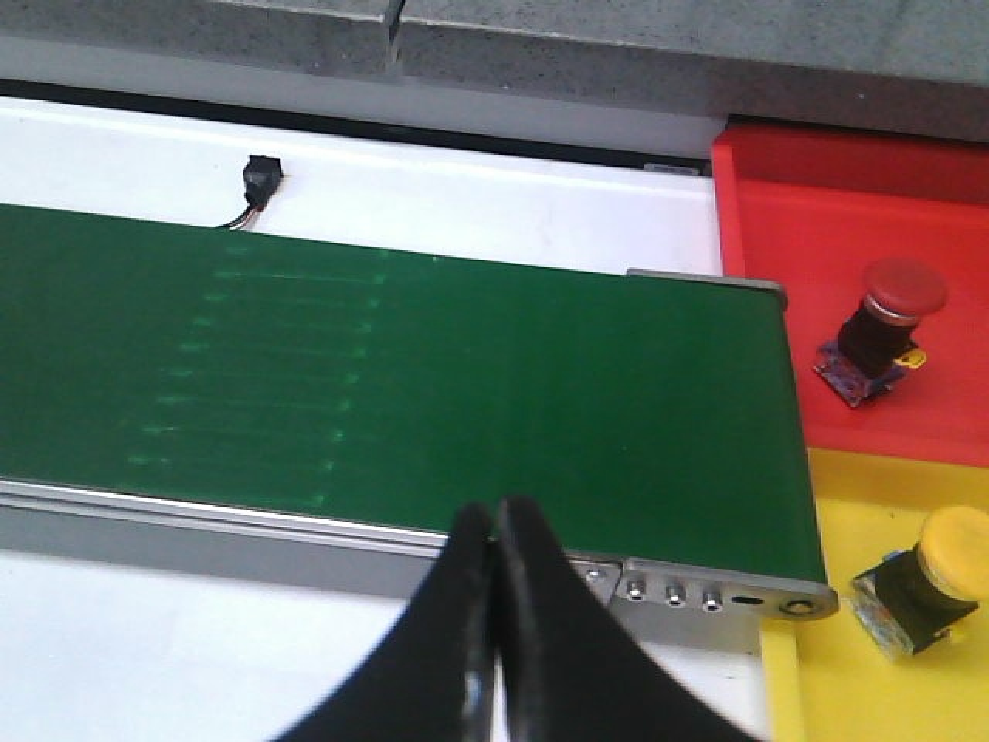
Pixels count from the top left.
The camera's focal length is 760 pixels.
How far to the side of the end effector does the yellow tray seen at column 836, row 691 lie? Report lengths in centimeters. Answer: 14.2 cm to the right
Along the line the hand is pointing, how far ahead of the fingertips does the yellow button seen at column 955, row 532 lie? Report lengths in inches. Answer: Roughly 6.0 in
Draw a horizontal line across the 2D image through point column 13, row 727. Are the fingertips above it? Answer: Yes
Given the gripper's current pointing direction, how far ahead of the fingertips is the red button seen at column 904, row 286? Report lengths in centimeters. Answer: Roughly 25.8 cm
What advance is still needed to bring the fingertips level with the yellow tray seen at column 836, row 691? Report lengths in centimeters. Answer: Roughly 15.6 cm
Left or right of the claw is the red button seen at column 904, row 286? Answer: Right
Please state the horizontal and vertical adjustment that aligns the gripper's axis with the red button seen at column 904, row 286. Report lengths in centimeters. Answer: 19.4 cm to the right, 2.8 cm down
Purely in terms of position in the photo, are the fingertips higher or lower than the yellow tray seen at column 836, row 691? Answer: Higher
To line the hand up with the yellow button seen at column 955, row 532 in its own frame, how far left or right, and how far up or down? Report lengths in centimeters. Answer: 17.3 cm to the right, 9.5 cm down
